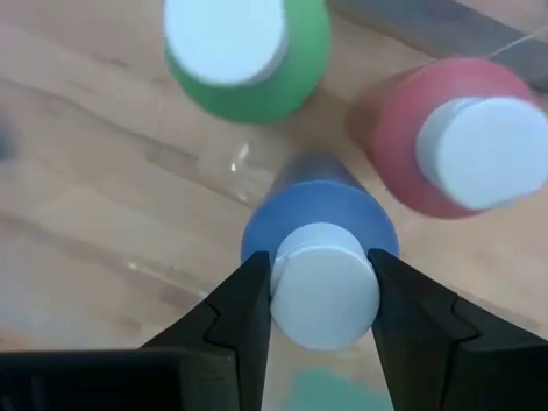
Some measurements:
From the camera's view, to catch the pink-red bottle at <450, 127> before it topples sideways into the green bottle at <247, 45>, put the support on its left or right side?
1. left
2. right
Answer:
1
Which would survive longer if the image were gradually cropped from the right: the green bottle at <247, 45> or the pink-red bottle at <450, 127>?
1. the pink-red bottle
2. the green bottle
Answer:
2
